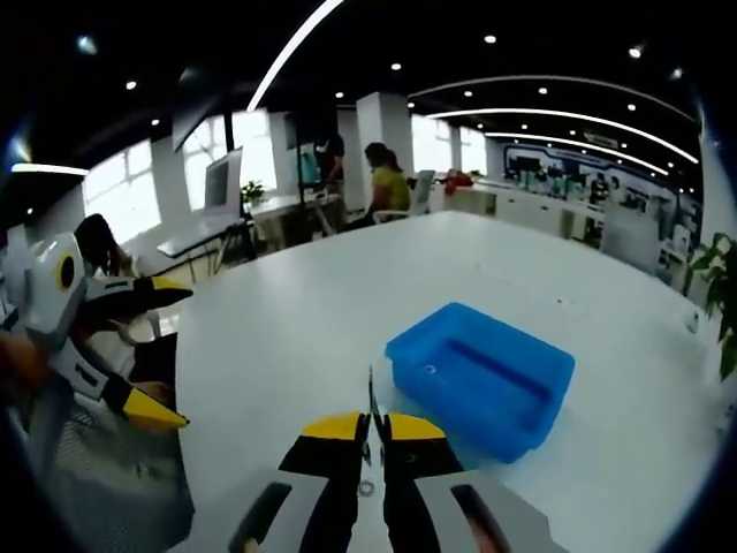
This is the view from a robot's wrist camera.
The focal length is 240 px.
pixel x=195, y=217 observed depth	10.7 feet
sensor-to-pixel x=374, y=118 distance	11.1 feet
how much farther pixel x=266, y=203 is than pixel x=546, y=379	7.2 feet
